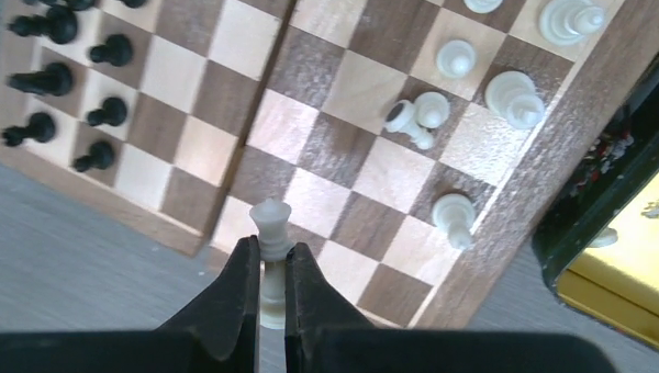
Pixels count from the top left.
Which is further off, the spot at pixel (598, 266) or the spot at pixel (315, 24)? The spot at pixel (598, 266).
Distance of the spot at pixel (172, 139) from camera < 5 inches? No.
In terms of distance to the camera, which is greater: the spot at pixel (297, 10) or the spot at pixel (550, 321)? The spot at pixel (550, 321).
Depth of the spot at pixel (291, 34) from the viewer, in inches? Approximately 8.5 inches.
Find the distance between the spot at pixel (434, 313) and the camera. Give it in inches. Approximately 10.1 inches.
